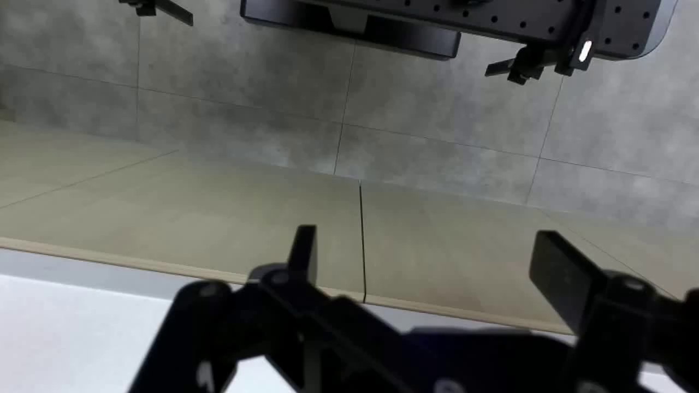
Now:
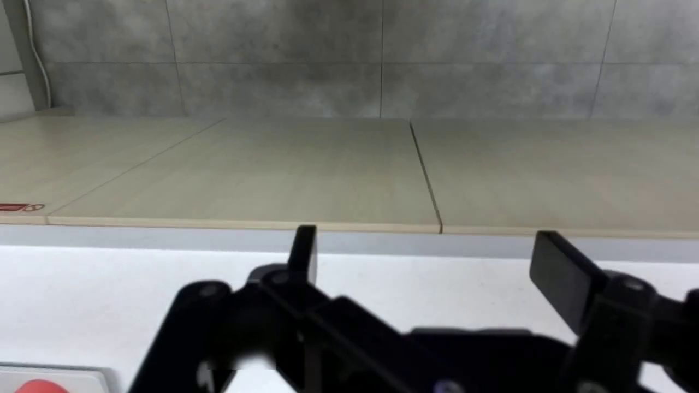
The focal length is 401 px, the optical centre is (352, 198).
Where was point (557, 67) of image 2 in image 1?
[500, 154]
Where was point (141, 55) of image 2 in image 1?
[102, 74]
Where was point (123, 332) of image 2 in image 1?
[2, 368]
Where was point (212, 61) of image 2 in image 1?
[175, 93]
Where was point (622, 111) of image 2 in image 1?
[554, 203]
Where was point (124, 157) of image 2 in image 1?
[56, 174]
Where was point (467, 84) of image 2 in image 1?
[419, 156]
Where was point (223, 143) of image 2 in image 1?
[168, 175]
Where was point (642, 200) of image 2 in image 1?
hidden
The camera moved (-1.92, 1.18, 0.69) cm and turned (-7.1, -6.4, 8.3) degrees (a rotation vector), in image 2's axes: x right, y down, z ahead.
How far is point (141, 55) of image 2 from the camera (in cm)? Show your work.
Match in image 1: (102, 74)
Lens distortion: small
Without the rotation = (102, 74) rotated by (7.1, 6.4, -8.3) degrees = (134, 61)
Shift in x = 134 - 141 = -7 px, too small to triangulate
Estimated depth ~ 93.2 cm
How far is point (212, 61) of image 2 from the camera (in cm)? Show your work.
Match in image 1: (175, 93)
Lens distortion: small
Without the rotation = (175, 93) rotated by (7.1, 6.4, -8.3) degrees = (204, 68)
Shift in x = 204 - 212 = -8 px, too small to triangulate
Estimated depth ~ 92.2 cm
